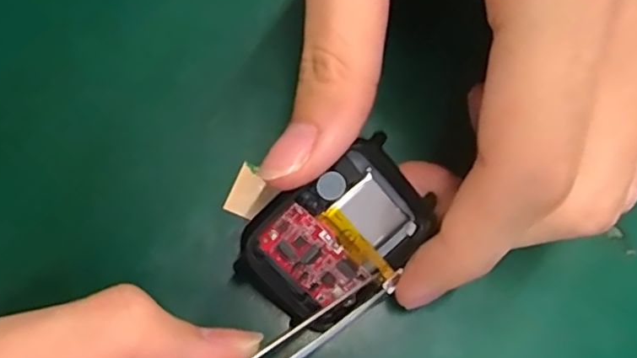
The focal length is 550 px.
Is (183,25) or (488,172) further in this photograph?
(183,25)

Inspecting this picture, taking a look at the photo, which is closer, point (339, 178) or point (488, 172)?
point (488, 172)

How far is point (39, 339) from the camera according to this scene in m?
0.101

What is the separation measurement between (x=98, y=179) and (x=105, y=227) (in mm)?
15

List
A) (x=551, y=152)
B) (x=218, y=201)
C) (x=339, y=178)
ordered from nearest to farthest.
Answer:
(x=551, y=152)
(x=339, y=178)
(x=218, y=201)

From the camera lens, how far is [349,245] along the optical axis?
0.471 ft

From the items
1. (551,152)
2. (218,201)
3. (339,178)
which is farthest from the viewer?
(218,201)

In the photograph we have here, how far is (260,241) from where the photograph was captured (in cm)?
13.6

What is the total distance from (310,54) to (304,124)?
17mm

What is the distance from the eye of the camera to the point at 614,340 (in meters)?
0.155

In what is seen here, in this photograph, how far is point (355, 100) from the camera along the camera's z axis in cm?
12.8

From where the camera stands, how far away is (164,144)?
0.164 m

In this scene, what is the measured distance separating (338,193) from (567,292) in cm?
7.2

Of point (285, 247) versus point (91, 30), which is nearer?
point (285, 247)

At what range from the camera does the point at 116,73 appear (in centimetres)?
17.1

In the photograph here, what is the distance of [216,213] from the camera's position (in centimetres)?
15.6

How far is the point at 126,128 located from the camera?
0.543ft

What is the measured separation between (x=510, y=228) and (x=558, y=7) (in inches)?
1.75

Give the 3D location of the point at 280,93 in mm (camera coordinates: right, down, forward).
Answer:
(-12, -26, 170)

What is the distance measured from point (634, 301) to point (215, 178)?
4.78 inches

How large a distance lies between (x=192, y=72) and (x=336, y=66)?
0.061 metres

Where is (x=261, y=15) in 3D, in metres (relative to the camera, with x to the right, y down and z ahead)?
(-0.018, -0.053, 0.177)

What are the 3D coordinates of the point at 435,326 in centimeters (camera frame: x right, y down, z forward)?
(3.1, 3.9, 15.0)
